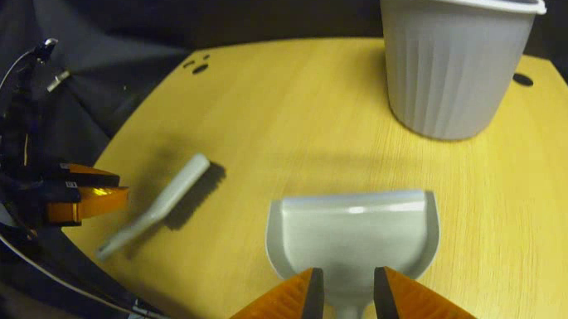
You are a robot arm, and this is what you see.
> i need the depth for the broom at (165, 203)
13.3 in, roughly.
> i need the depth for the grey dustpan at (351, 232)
11.0 in, roughly.
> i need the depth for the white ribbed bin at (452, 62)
8.9 in, roughly.
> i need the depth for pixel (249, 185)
15.2 in, roughly.
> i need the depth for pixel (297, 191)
13.9 in, roughly.
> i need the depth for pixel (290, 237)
11.8 in, roughly.
